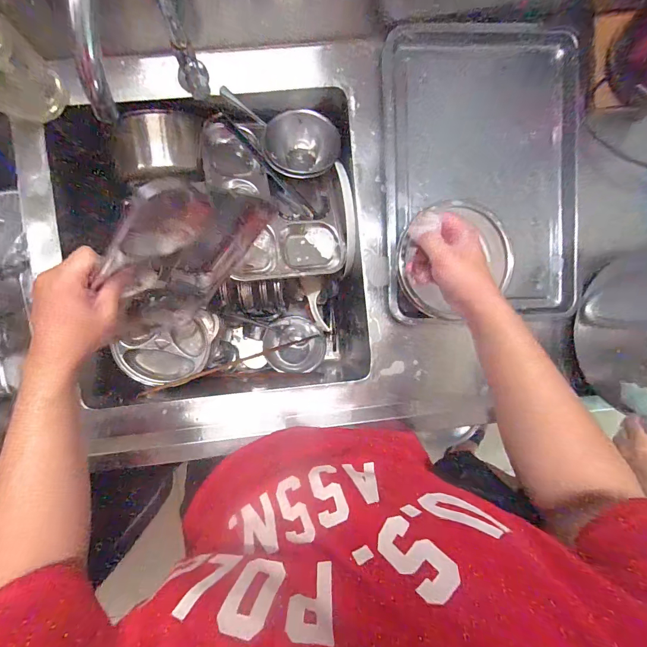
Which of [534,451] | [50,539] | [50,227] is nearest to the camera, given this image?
[50,539]

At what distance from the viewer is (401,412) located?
25.33 inches

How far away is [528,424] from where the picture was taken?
0.419 meters

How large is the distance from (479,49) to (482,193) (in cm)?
23.5

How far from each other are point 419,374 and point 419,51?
0.533 meters

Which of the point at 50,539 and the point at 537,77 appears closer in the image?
the point at 50,539

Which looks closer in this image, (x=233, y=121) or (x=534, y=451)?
(x=534, y=451)

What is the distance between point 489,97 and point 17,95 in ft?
2.403

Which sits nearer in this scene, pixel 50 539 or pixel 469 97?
pixel 50 539

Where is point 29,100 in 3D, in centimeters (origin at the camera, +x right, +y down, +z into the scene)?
(-43.7, -32.9, 51.7)

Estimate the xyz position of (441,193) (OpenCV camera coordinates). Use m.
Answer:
(0.197, -0.218, 0.637)

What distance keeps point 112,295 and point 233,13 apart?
567mm

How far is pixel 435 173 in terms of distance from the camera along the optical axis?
636 millimetres

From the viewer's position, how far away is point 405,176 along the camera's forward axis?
62.9cm

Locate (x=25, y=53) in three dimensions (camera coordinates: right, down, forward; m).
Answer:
(-0.407, -0.366, 0.479)

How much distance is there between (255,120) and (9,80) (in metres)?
0.356

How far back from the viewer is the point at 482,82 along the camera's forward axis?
0.637 meters

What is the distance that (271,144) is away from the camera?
0.672m

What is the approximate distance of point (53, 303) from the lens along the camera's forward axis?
0.346 metres

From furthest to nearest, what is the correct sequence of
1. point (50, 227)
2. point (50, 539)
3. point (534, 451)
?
point (50, 227) > point (534, 451) > point (50, 539)

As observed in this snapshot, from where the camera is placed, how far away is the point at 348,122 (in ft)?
2.058

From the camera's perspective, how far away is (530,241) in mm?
631

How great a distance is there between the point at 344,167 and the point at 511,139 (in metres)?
0.281
